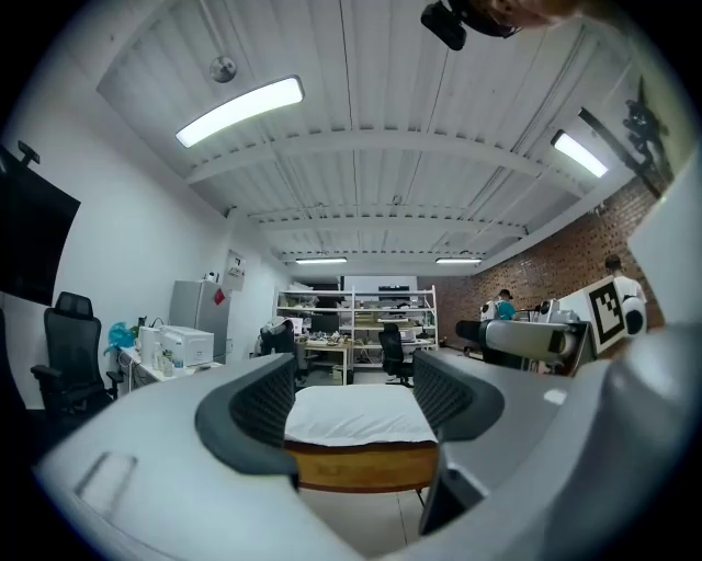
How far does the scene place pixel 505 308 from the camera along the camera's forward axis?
2.206 metres
